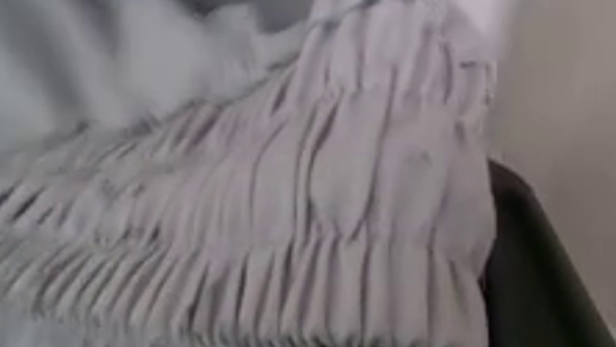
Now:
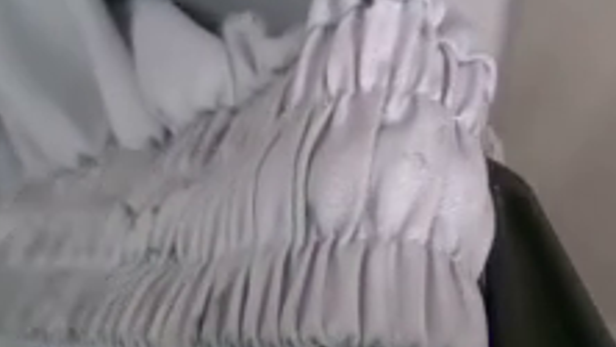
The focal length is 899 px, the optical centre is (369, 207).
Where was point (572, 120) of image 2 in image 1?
[573, 97]
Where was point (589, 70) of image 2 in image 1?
[597, 45]
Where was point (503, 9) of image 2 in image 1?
out of view
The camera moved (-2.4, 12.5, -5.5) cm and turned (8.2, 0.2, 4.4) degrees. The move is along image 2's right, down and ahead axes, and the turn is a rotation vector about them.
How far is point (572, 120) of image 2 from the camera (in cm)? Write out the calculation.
In image 1: (573, 97)
Lens distortion: small
Corrected for the turn = (573, 97) rotated by (-8.2, -0.2, -4.4) degrees = (564, 211)
Parallax in y = 211 − 120 = 91 px
Pixels from centre = 211 − 207 = 4 px
Depth = (focal length × move down − pixels from centre × move ahead) / parallax = (899 × 12.5 − 4 × (-5.5)) / 91 = (11237.5 − (-22)) / 91 = 11259.5 / 91 = 123.7 cm
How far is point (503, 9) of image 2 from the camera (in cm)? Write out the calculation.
In image 1: out of view, so can't triangulate
Estimated depth ≈ 136.2 cm
